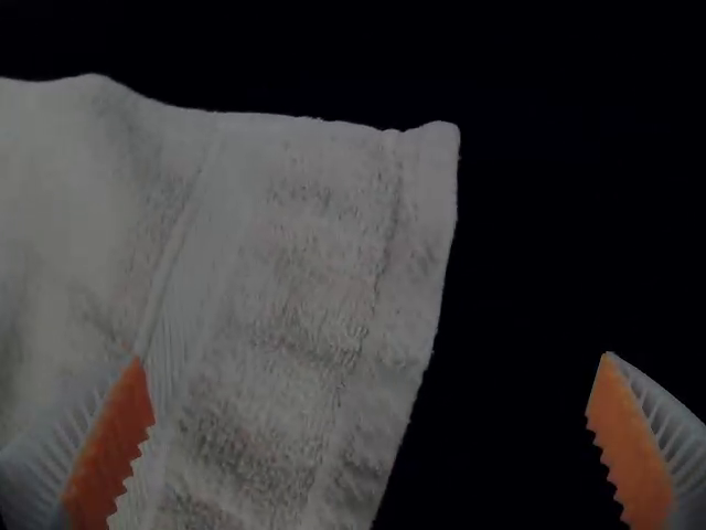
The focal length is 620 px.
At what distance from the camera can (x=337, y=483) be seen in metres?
0.155

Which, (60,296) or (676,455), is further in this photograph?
(60,296)

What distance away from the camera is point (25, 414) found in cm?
18.3

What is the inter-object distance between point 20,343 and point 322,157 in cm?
12.8

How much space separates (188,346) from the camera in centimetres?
17.9

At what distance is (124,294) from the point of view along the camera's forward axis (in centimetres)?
19.0

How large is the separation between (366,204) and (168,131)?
0.279 feet

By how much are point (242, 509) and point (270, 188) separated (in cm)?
10.0

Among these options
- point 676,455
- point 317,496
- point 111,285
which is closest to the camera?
point 676,455

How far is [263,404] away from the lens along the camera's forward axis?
16.8cm

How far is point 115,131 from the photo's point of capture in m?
0.207

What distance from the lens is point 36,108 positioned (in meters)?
0.217

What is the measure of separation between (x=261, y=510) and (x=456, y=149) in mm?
120

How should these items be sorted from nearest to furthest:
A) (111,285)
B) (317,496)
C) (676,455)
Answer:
(676,455)
(317,496)
(111,285)

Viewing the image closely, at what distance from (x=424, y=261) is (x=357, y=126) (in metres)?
0.052

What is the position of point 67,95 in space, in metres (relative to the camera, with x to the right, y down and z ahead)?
(-0.122, -0.075, 0.215)

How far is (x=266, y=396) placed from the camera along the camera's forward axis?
0.552 ft

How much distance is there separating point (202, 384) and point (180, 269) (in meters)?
0.039

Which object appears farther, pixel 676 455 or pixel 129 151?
pixel 129 151

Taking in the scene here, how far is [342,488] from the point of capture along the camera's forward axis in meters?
0.154

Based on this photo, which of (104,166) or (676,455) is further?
(104,166)

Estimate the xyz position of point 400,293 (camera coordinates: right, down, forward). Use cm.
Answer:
(1.1, 0.5, 17.2)

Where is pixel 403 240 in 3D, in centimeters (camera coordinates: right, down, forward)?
(1.2, -1.0, 17.7)
